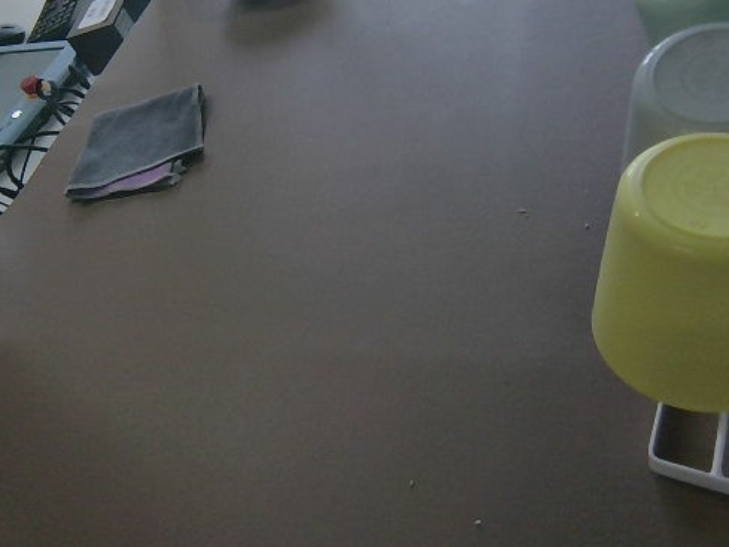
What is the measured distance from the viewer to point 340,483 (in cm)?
35.9

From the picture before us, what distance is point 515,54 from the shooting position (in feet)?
1.54

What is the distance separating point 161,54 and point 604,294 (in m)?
0.55

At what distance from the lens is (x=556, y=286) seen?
0.37 metres

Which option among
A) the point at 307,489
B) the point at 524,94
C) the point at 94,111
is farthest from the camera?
the point at 94,111

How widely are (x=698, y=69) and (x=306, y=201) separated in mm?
280

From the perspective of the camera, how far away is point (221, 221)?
495 millimetres

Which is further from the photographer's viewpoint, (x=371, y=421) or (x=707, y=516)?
(x=371, y=421)

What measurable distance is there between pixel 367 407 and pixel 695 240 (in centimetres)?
21.3

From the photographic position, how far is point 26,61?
2.900ft

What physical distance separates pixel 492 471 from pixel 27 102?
753 mm

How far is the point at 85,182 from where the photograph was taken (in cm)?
58.5

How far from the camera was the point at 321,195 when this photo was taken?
46.9 centimetres

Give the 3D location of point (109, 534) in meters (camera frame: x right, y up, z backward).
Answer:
(-0.145, -0.149, -0.396)

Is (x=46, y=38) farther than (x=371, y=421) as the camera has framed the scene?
Yes

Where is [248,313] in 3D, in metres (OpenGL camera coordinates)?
(-0.074, -0.026, -0.440)

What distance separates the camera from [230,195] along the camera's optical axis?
0.51 m

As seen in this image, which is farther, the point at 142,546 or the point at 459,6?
the point at 459,6

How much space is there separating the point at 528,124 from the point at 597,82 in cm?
4.9

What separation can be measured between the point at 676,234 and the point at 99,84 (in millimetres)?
624

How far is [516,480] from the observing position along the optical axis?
1.074ft

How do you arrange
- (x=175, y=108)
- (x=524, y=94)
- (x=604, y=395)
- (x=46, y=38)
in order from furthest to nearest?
(x=46, y=38), (x=175, y=108), (x=524, y=94), (x=604, y=395)

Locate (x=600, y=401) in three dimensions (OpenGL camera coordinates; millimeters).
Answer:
(110, -60, -331)
